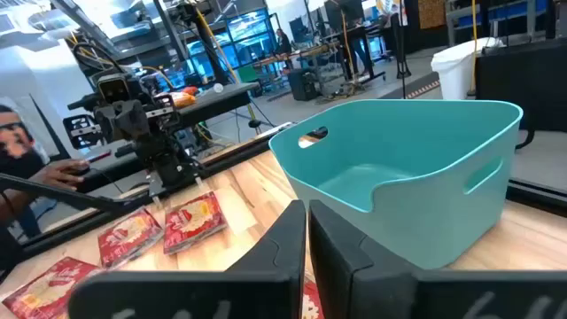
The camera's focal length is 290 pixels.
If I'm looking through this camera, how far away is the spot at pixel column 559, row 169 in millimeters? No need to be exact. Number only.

1529

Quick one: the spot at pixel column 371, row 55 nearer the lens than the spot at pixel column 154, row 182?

Nope.

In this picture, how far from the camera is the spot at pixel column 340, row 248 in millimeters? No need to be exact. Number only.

68

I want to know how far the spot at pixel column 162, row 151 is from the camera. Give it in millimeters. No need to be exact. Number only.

675

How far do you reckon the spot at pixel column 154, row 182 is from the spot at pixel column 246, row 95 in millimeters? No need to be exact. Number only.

477

